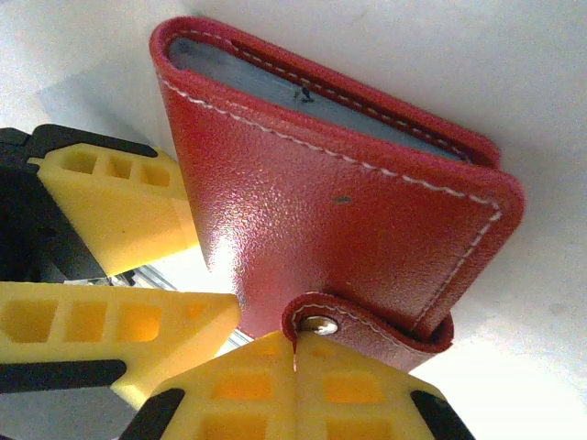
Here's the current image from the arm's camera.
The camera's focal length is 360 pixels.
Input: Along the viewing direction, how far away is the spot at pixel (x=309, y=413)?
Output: About 5.6cm
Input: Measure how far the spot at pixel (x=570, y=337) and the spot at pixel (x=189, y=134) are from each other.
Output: About 9.2cm
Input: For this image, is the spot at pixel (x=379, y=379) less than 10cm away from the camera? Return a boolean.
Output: True
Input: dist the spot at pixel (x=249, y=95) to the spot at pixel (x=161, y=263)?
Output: About 22.2cm
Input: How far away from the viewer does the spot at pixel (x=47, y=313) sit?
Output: About 8.6cm
